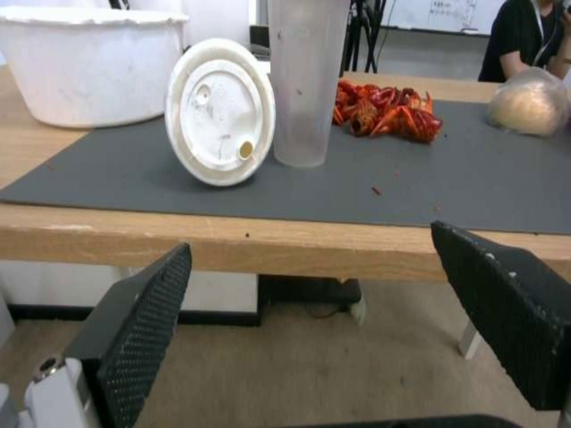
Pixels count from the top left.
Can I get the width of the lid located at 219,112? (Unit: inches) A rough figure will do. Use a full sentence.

The breadth of the lid located at 219,112 is about 3 inches.

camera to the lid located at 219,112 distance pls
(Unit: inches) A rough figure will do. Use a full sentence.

The picture puts the lid located at 219,112 at a depth of 9 inches.

